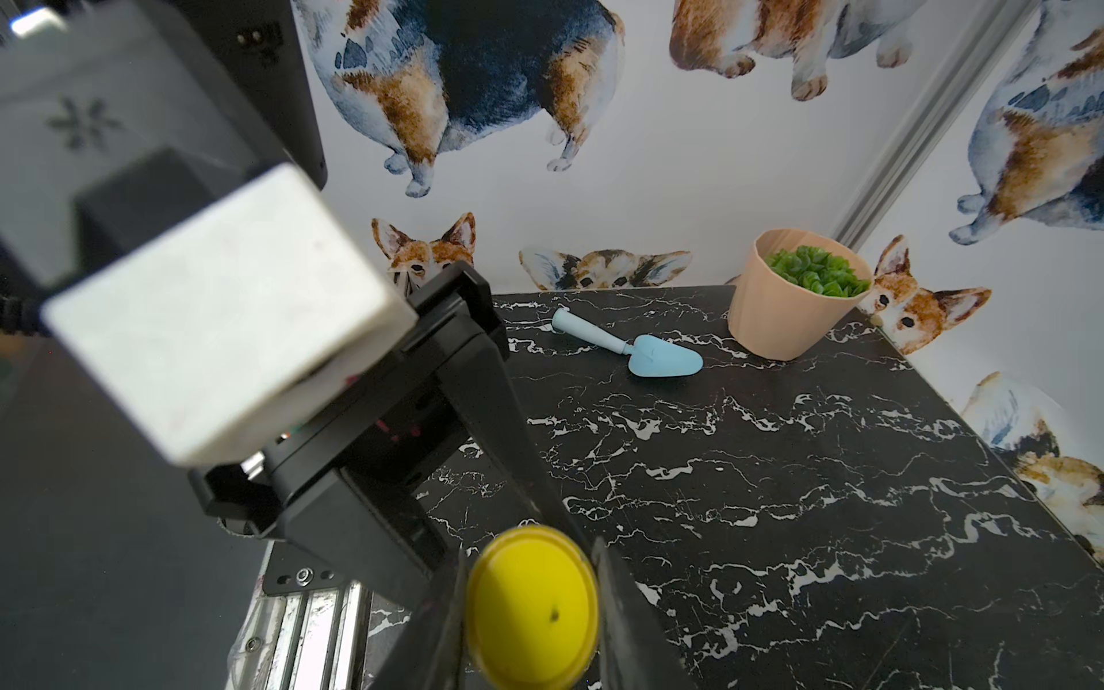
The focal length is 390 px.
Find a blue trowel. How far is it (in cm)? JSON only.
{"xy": [657, 357], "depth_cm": 49.8}
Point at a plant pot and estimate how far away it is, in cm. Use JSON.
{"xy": [779, 317], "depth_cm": 46.3}
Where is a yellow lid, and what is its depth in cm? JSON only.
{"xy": [531, 624], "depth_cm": 8.1}
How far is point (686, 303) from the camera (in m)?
0.586
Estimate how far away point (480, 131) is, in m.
0.468
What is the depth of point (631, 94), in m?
0.457
